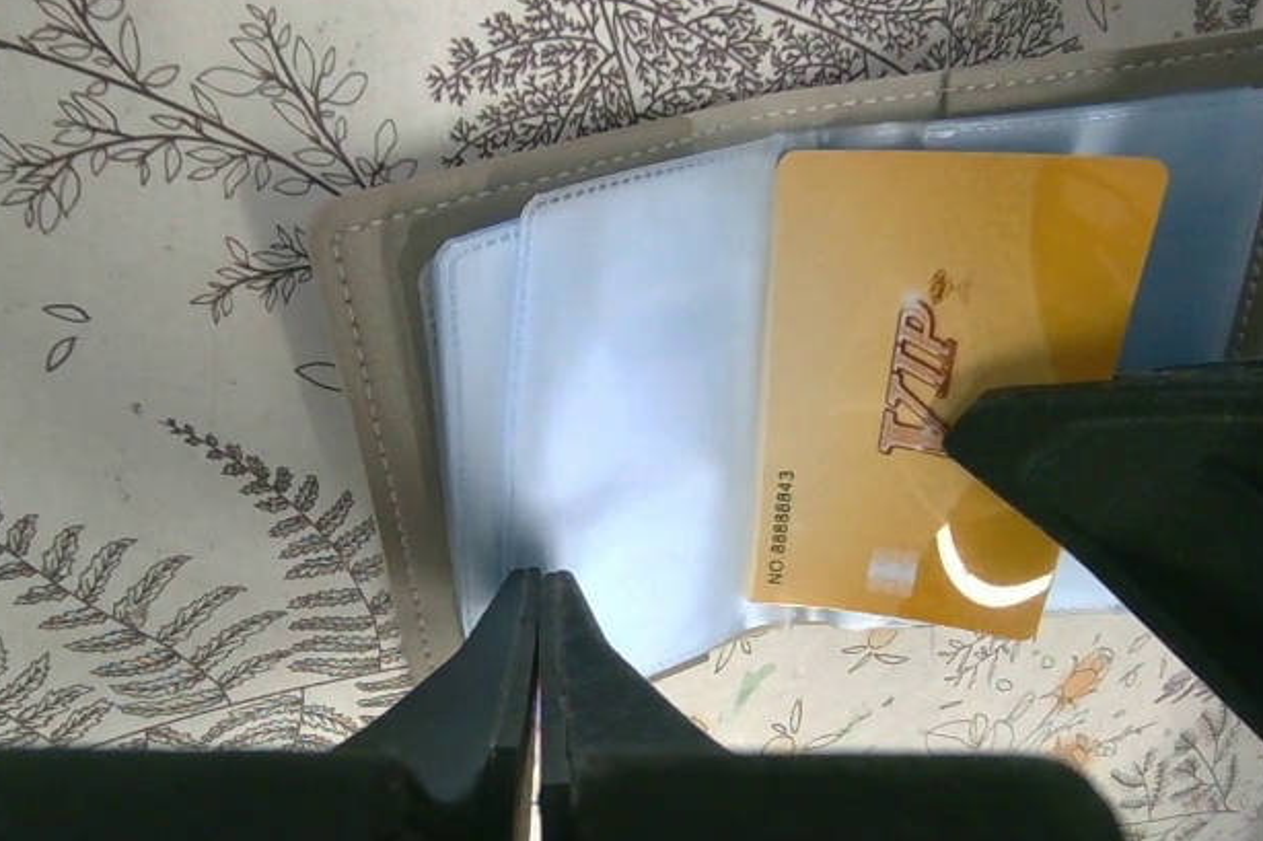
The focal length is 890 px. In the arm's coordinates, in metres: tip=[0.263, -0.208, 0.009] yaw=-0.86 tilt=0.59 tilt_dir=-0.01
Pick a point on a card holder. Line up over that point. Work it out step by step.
Card holder: at (383, 229)
Where the gripper would land: (525, 566)
Gap right in the image ≈ -0.022 m
Gap up in the image ≈ 0.061 m
Image right, in the arm's axes = (cos(yaw), sin(yaw)) = (cos(-0.86), sin(-0.86)) = (0.652, -0.758)
Image up, in the arm's axes = (-sin(yaw), cos(yaw)) = (0.758, 0.652)
Move = gap right × image right + gap up × image up = -0.022 × (0.652, -0.758) + 0.061 × (0.758, 0.652) = (0.032, 0.056) m
Target = tip + move = (0.263, -0.208) + (0.032, 0.056) = (0.295, -0.152) m
Distance to move = √(0.032² + 0.056²) = 0.064 m
Lined up already (within 0.02 m)? 0.064 ≥ 0.02, so no
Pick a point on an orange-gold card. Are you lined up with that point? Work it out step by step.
Orange-gold card: at (957, 258)
Where the gripper would land: (525, 566)
Gap right in the image ≈ 0.063 m
Gap up in the image ≈ 0.054 m
Image right, in the arm's axes = (cos(yaw), sin(yaw)) = (cos(-0.86), sin(-0.86)) = (0.652, -0.758)
Image up, in the arm's axes = (-sin(yaw), cos(yaw)) = (0.758, 0.652)
Move = gap right × image right + gap up × image up = 0.063 × (0.652, -0.758) + 0.054 × (0.758, 0.652) = (0.082, -0.013) m
Target = tip + move = (0.263, -0.208) + (0.082, -0.013) = (0.345, -0.221) m
Distance to move = √(0.082² + (-0.013)²) = 0.083 m
Lined up (within 0.02 m)? 0.083 ≥ 0.02, so no
